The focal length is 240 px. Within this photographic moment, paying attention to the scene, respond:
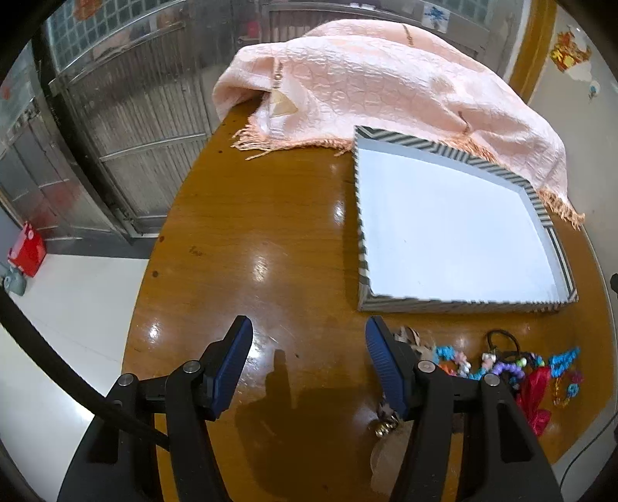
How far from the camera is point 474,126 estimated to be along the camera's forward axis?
325 millimetres

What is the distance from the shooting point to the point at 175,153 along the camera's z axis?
2.446 feet

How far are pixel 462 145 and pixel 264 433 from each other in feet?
1.607

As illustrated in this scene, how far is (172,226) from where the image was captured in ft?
0.741

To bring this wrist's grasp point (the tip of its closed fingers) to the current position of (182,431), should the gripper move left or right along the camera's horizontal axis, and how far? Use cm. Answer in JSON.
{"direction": "left", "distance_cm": 3.5}

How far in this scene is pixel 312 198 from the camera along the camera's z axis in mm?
248

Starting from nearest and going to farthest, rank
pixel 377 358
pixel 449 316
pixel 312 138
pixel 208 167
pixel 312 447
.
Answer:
pixel 377 358 < pixel 312 447 < pixel 449 316 < pixel 208 167 < pixel 312 138

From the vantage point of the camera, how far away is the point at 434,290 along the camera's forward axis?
197 millimetres

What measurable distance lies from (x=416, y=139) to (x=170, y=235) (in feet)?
1.063

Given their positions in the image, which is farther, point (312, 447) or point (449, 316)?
point (449, 316)

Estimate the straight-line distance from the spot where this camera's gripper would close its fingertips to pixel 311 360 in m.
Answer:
0.057

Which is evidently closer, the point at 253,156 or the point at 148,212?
the point at 253,156

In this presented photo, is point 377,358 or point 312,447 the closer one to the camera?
point 377,358

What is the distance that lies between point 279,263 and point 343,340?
8.5 centimetres

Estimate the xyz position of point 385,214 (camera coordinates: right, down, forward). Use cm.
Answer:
(7.9, -4.7, 23.6)

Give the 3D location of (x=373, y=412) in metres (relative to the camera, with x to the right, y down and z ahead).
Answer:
(0.048, 0.116, 0.148)

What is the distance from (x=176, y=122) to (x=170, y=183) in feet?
1.064

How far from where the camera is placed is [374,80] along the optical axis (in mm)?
276

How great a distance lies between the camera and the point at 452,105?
0.308 meters

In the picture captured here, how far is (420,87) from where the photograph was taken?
27.1cm

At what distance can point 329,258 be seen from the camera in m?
0.213

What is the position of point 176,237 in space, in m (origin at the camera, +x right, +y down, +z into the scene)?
(-0.138, -0.023, 0.219)

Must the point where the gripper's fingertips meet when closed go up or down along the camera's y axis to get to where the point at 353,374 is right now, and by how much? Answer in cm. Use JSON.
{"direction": "down", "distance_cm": 5.3}

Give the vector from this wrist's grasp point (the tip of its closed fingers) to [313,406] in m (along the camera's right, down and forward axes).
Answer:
(0.003, 0.073, 0.021)

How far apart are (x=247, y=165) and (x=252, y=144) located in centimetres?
4.4

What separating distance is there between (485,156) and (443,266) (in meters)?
0.304

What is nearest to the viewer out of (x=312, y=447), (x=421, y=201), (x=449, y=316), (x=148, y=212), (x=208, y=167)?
(x=312, y=447)
